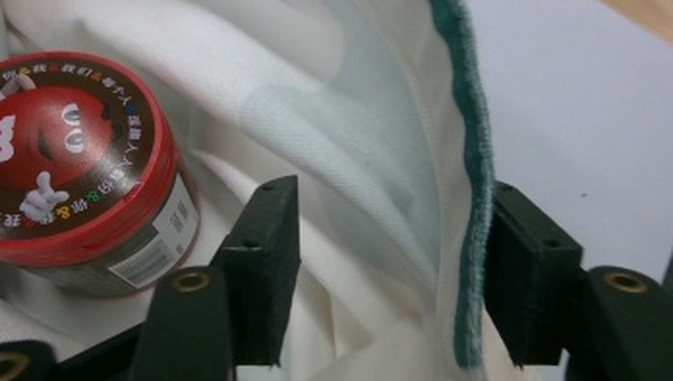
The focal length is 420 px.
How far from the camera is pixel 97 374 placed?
6.3 cm

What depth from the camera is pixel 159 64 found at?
150 mm

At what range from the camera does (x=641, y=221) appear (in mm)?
226

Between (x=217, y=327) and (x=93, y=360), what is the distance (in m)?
0.021

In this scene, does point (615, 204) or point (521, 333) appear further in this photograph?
point (615, 204)

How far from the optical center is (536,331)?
0.073m

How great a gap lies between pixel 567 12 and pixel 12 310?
34.2 centimetres

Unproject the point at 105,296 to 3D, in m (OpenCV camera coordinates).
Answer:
(-0.091, 0.042, 0.169)

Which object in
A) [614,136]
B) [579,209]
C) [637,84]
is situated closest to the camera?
[579,209]

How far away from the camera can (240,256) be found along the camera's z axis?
73 millimetres

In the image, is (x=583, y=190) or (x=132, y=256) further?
(x=583, y=190)

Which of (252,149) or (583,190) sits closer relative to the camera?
(252,149)

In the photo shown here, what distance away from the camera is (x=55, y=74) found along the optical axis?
4.96 inches

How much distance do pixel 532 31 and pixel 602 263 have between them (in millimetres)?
155

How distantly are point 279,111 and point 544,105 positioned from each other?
184 millimetres

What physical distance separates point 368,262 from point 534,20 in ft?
0.748

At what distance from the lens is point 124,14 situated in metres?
0.161

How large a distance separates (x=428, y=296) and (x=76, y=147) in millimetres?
112

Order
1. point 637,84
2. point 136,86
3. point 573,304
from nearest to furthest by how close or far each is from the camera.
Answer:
1. point 573,304
2. point 136,86
3. point 637,84

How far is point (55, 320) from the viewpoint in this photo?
16.4cm

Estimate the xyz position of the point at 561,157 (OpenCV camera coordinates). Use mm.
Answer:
(128, -19, 235)

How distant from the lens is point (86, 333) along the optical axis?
166 millimetres

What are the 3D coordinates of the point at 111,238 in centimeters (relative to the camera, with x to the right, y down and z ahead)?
(-6.3, 1.4, 12.0)
